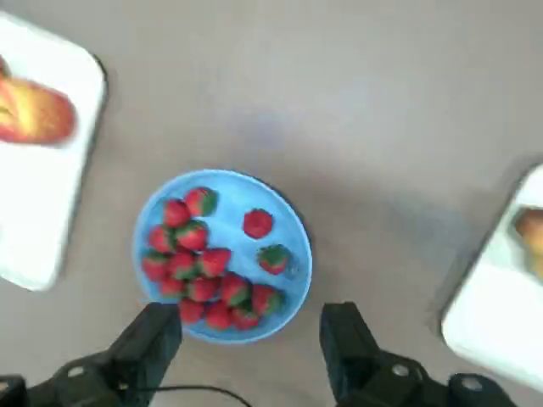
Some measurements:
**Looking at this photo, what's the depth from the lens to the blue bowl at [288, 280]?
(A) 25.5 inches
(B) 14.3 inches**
B

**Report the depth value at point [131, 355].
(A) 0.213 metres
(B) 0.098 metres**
B

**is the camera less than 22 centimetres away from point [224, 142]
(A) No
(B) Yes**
A

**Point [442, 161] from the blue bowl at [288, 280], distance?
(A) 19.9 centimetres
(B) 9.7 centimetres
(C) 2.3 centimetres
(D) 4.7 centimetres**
A

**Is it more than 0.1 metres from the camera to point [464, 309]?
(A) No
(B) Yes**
B

